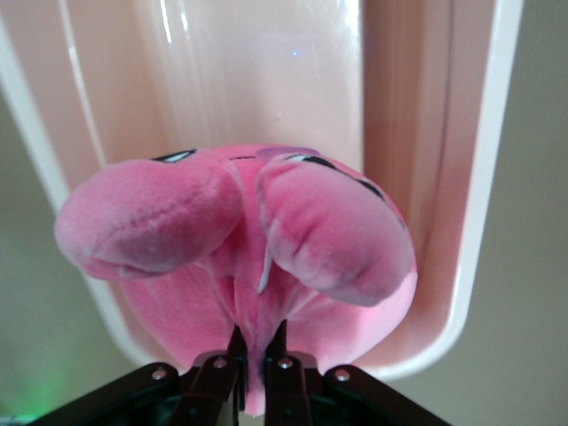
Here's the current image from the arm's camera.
1. 10 cm — is the toy @ 240,248 closer than that to the camera? (yes/no)
no
2. What distance is there between the toy @ 240,248 and the spot at 101,216?
5.2 cm
3. Camera distance of the spot at 346,287?
10.1 cm
4. How much distance separates the camera from the spot at 220,336?
14.9 cm
5. Can you measure the spot at 279,356 to the spot at 148,368?
4.4 cm
6. For this image, is the camera closer to the spot at 327,18 or not, when compared with the spot at 148,368? (yes/no)
no
7. Could you estimate how far the spot at 101,216 is from the camera?
10.0 cm
8. quick q: the spot at 278,110 under 60 cm from the cam? (yes/no)
yes
